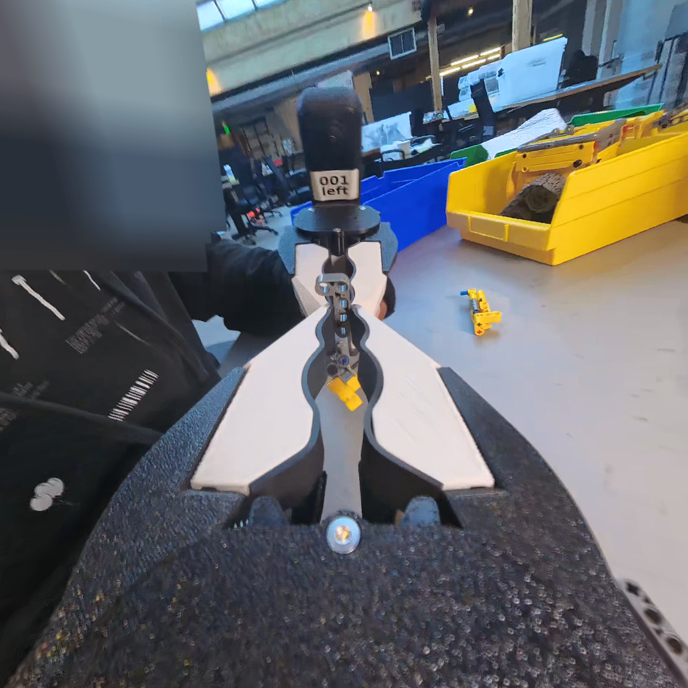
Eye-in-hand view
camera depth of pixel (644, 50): 143.8 inches
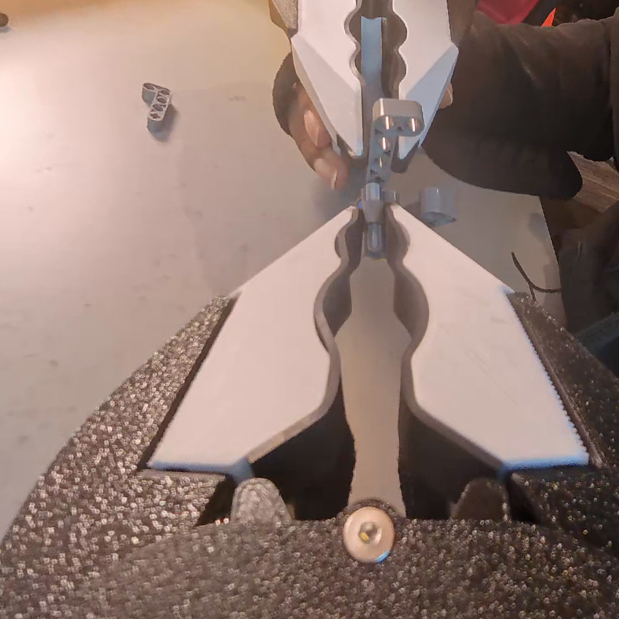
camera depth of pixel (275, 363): 3.3 inches
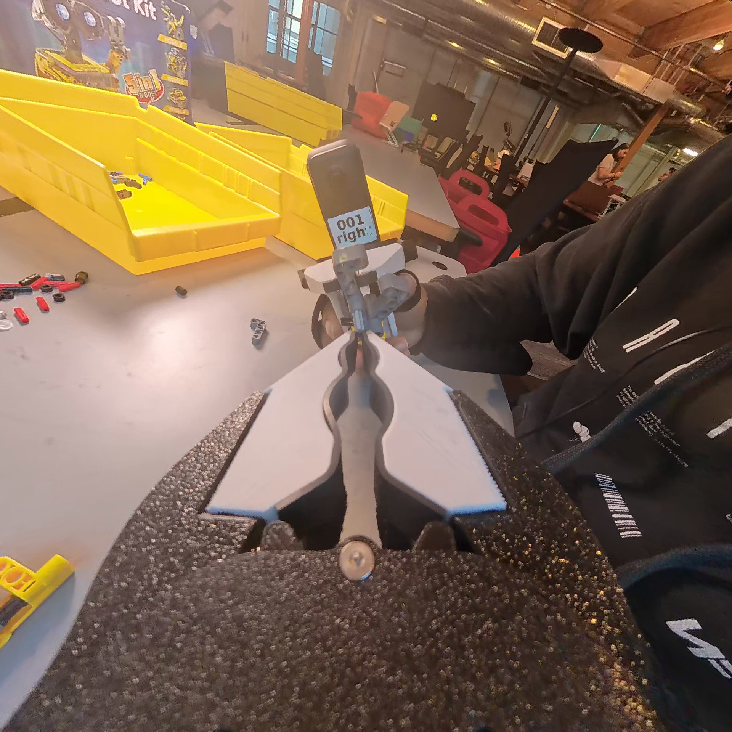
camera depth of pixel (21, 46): 15.1 inches
